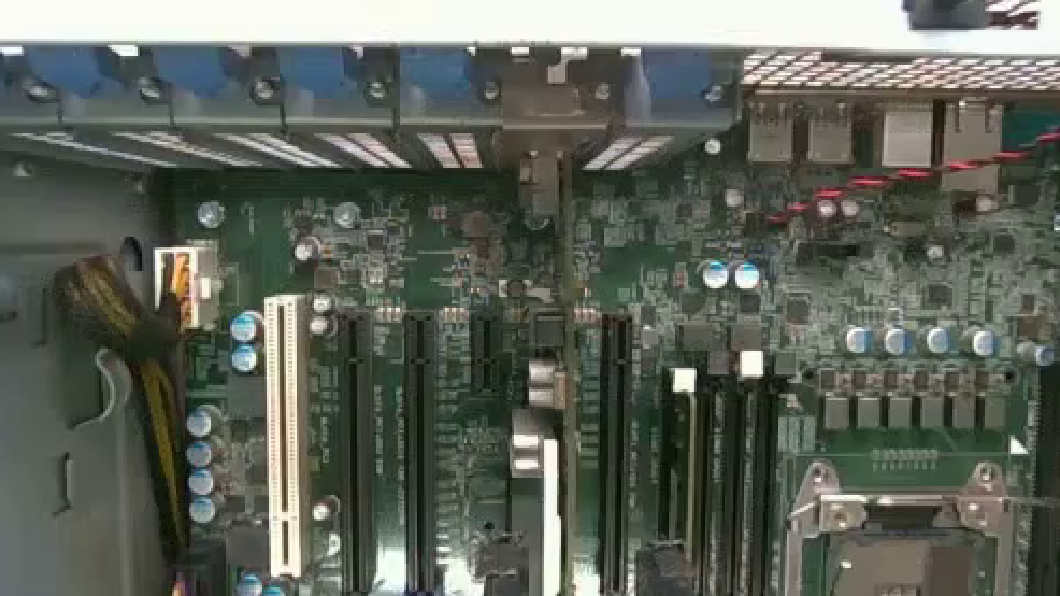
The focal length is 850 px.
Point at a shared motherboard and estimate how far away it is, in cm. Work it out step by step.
Pixel: (736, 349)
Edge pixels: (188, 505), (1047, 416)
Apparent span = sqrt((1047 - 188)^2 + (505 - 416)^2) = 864 px
Physical span ≈ 27.7 cm
Depth = focal length * physical span / apparent span = 850 * 27.7 / 864 = 27.3 cm
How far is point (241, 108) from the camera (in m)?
0.153
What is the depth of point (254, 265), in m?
0.262
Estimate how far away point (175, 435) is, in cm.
25.7
